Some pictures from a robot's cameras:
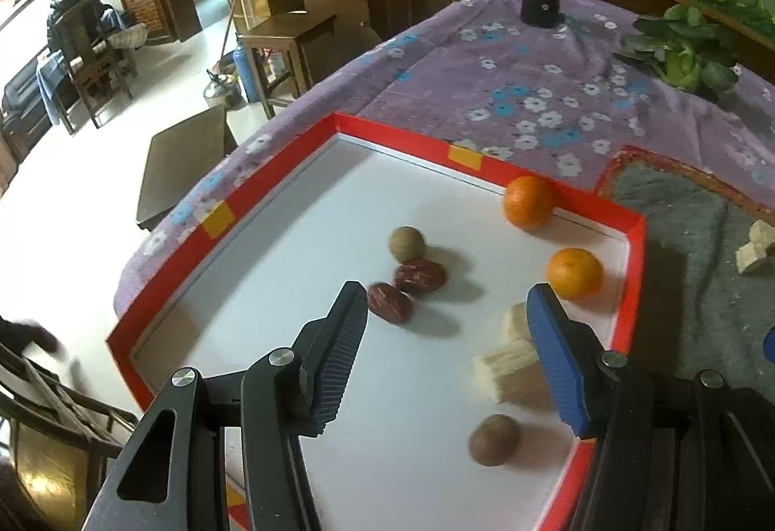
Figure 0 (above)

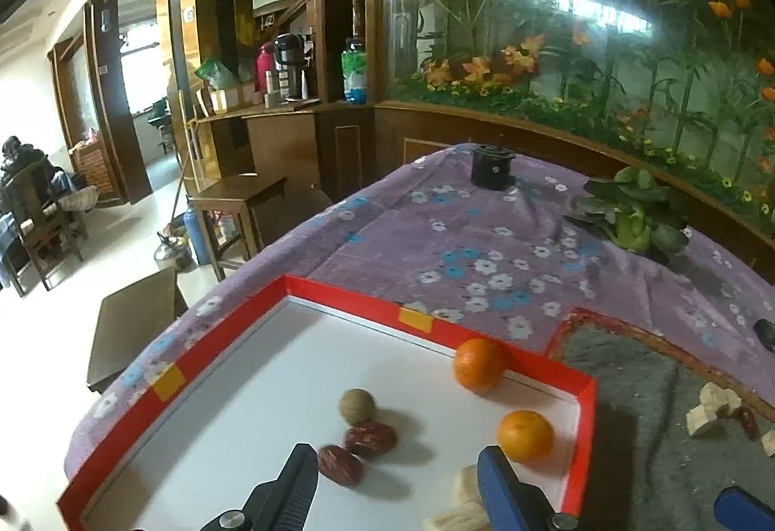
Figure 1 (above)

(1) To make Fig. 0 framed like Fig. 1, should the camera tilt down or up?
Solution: up
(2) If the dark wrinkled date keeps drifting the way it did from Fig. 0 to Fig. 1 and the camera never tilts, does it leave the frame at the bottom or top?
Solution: bottom
